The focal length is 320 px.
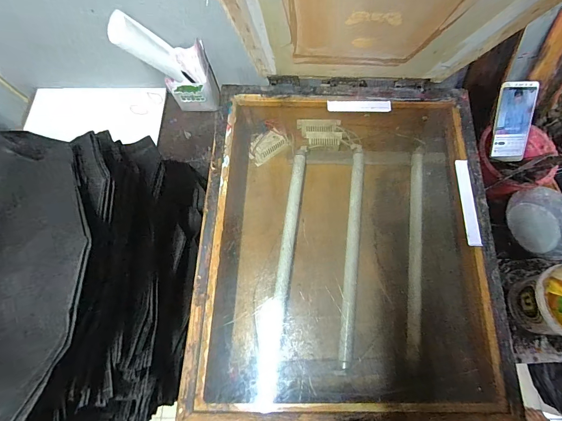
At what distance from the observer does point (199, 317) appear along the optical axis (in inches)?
20.30

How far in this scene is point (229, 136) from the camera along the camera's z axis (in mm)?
622

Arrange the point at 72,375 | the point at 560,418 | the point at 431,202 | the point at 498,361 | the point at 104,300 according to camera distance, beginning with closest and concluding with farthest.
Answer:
the point at 72,375
the point at 104,300
the point at 498,361
the point at 431,202
the point at 560,418

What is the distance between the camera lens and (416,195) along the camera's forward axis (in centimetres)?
63.5

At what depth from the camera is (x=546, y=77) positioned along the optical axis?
2.024ft

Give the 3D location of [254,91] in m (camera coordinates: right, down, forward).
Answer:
(-0.051, -0.241, 0.652)

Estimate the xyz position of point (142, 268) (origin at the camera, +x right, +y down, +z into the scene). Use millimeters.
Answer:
(-186, 79, 457)

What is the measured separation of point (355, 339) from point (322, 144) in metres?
0.410

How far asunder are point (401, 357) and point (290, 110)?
0.549 metres

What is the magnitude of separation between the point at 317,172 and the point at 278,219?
14.1 centimetres

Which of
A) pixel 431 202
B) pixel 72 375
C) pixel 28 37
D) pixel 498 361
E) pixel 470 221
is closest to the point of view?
pixel 72 375

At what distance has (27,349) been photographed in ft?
1.083

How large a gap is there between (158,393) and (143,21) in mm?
690

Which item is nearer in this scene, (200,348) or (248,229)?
(200,348)

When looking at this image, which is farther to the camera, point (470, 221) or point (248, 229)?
point (248, 229)

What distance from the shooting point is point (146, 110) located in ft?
2.769

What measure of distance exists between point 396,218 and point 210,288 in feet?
1.286

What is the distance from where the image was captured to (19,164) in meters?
0.513

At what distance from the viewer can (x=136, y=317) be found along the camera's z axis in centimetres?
43.7

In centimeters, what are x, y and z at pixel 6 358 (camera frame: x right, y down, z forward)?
(-25.7, 14.0, 33.0)

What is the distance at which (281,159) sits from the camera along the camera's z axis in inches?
28.84

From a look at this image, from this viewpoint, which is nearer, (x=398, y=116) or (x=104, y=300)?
(x=104, y=300)

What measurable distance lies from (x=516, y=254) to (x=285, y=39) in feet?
1.964
